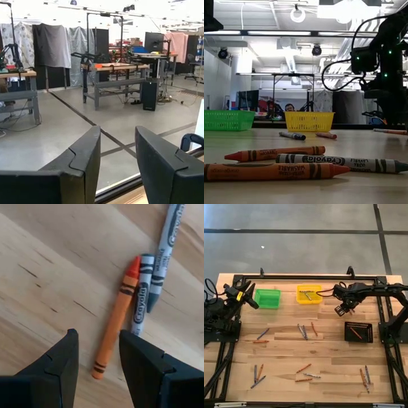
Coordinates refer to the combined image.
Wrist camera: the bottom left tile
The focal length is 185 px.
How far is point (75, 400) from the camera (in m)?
0.149
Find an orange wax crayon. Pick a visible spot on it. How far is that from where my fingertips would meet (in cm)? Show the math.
Where the fingertips would meet: at (102, 337), depth ≈ 10.9 cm
Orange wax crayon: at (115, 317), depth ≈ 12.9 cm
Ahead = object depth − fingertip depth = 12.9 − 10.9 = 2.0 cm
Right of the fingertips ≈ 1.1 cm
Down from the fingertips ≈ -1.0 cm
Total distance = √(ahead² + right² + down²) = √(2.0² + 1.1² + (-1.0)²) = 2.5 cm
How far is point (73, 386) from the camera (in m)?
0.084
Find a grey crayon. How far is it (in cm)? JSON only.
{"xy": [142, 301], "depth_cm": 12.6}
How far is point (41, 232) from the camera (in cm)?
11.4
